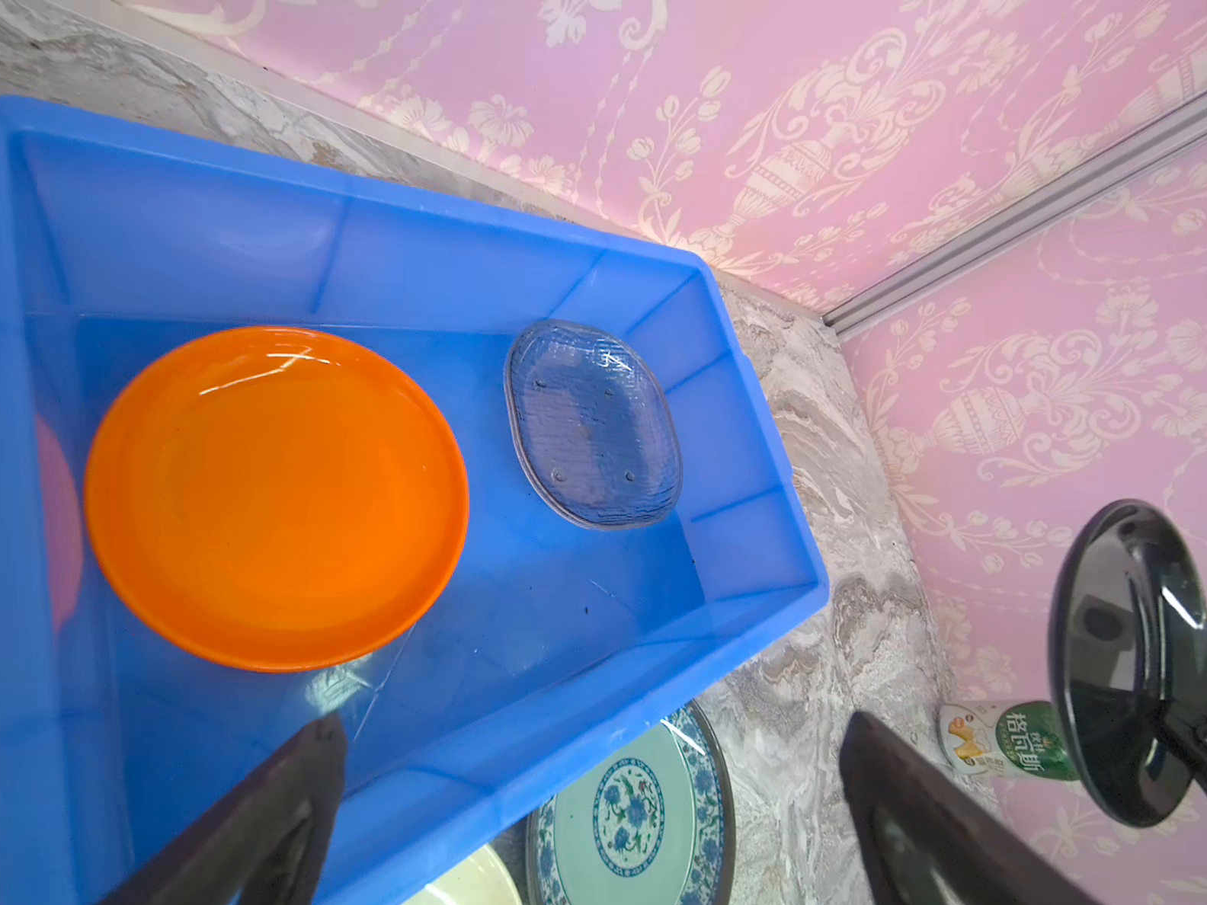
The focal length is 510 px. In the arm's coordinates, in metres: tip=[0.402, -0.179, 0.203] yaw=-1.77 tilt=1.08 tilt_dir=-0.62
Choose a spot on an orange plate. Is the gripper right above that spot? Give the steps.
Orange plate: pixel (275, 474)
Where the gripper would land: (333, 738)
Error right in the picture ≈ -0.048 m
Error up in the picture ≈ 0.101 m
Picture right, in the arm's axes = (cos(yaw), sin(yaw)) = (cos(-1.77), sin(-1.77)) = (-0.198, -0.980)
Picture up, in the arm's axes = (-sin(yaw), cos(yaw)) = (0.980, -0.198)
Move = error right × picture right + error up × picture up = -0.048 × (-0.198, -0.980) + 0.101 × (0.980, -0.198) = (0.108, 0.027) m
Goal = tip + move = (0.402, -0.179) + (0.108, 0.027) = (0.510, -0.152) m
Distance to move = √(0.108² + 0.027²) = 0.111 m
Lined up (within 0.02 m)? 0.111 ≥ 0.02, so no
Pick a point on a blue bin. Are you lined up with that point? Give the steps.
Blue bin: pixel (133, 239)
Where the gripper would land: (333, 738)
Error right in the picture ≈ -0.116 m
Error up in the picture ≈ 0.160 m
Picture right, in the arm's axes = (cos(yaw), sin(yaw)) = (cos(-1.77), sin(-1.77)) = (-0.198, -0.980)
Picture up, in the arm's axes = (-sin(yaw), cos(yaw)) = (0.980, -0.198)
Move = error right × picture right + error up × picture up = -0.116 × (-0.198, -0.980) + 0.160 × (0.980, -0.198) = (0.180, 0.082) m
Goal = tip + move = (0.402, -0.179) + (0.180, 0.082) = (0.582, -0.097) m
Distance to move = √(0.180² + 0.082²) = 0.198 m
Lined up (within 0.02 m)? 0.198 ≥ 0.02, so no
